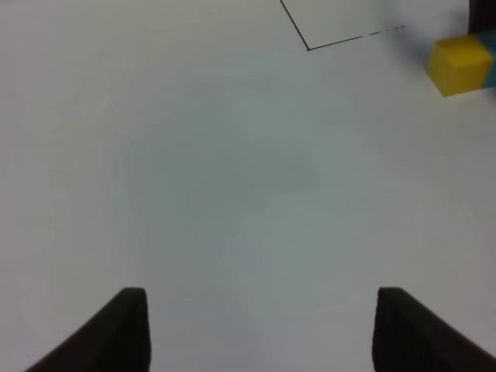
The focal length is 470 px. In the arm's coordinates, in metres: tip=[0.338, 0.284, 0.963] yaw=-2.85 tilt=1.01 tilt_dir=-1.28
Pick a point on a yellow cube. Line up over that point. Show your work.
Yellow cube: at (460, 60)
Spot straight below the gripper: below the image
Error right in the image: about 0.201 m
Error up in the image: about 0.316 m
Image right, in the arm's axes = (cos(yaw), sin(yaw)) = (cos(-2.85), sin(-2.85)) = (-0.958, -0.287)
Image up, in the arm's axes = (-sin(yaw), cos(yaw)) = (0.287, -0.958)
Move = error right * image right + error up * image up = 0.201 * (-0.958, -0.287) + 0.316 * (0.287, -0.958) = (-0.102, -0.360) m
Target = tip + move = (0.338, 0.284) + (-0.102, -0.360) = (0.236, -0.076) m
Length of the move = sqrt((-0.102)^2 + (-0.360)^2) = 0.374 m
Lined up already (within 0.02 m)? 0.374 >= 0.02, so no
